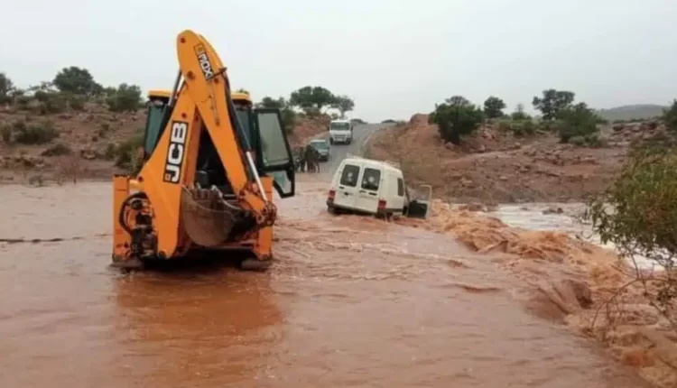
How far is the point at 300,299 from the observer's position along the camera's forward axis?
9.70 metres

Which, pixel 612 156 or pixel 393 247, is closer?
pixel 393 247

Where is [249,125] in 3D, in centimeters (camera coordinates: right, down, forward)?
(-126, -96, 1095)

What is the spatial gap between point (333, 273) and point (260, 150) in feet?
7.26

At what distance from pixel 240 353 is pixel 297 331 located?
1036 mm

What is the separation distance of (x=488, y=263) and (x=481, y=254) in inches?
51.0

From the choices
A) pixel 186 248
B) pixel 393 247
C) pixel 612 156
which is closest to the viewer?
pixel 186 248

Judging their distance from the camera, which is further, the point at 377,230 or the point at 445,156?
the point at 445,156

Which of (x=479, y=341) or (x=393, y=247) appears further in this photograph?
(x=393, y=247)

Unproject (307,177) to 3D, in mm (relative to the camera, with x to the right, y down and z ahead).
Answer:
(-1538, -825, 38188)

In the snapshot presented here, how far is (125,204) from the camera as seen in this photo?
32.4ft

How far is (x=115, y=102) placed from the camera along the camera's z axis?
57.2m

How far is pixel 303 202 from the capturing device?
25125 mm

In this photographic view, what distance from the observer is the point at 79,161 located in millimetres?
36875

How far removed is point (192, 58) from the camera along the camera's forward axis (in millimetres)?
9859

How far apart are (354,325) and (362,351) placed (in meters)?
1.10

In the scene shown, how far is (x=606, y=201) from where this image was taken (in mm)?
7754

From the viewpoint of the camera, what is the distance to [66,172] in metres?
33.1

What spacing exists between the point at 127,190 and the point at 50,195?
53.0 ft

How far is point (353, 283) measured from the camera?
1094 cm

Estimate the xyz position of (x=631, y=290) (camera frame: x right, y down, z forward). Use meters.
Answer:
(4.56, 1.50, 12.03)

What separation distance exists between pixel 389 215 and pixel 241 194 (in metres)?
10.9

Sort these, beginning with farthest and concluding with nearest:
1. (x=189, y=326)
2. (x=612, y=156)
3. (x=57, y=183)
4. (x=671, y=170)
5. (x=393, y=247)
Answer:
(x=612, y=156) → (x=57, y=183) → (x=393, y=247) → (x=189, y=326) → (x=671, y=170)
